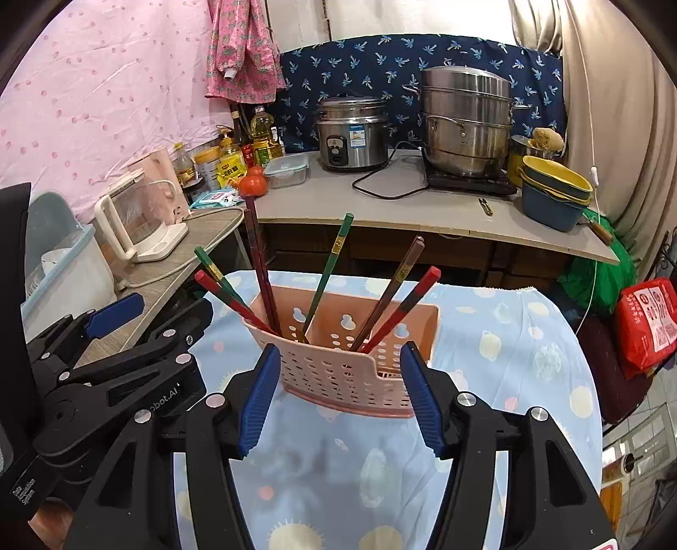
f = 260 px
(1) Looking at this photo, what's the depth of pixel x=191, y=307? I need it in millimeters. Digits only.
Solution: 134
(2) Please report the distance between the lens and pixel x=483, y=148. I need it in millimeters. Digits only.
Solution: 573
(3) From this vantage point, how far off is pixel x=228, y=121? I need it in millimeters. Digits only.
Solution: 898
